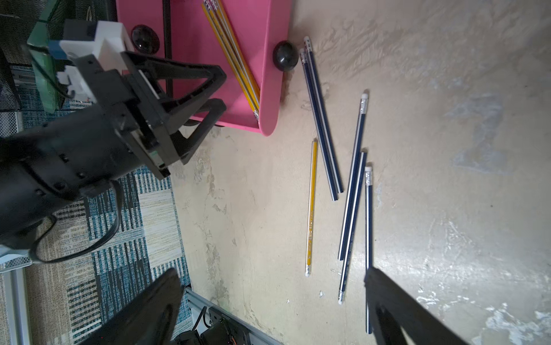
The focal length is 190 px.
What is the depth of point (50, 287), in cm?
54.7
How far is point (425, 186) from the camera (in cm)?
18.4
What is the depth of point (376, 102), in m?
0.205
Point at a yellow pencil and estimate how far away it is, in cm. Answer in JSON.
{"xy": [314, 143], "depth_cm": 26.2}
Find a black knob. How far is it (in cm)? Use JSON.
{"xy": [285, 53], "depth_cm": 22.1}
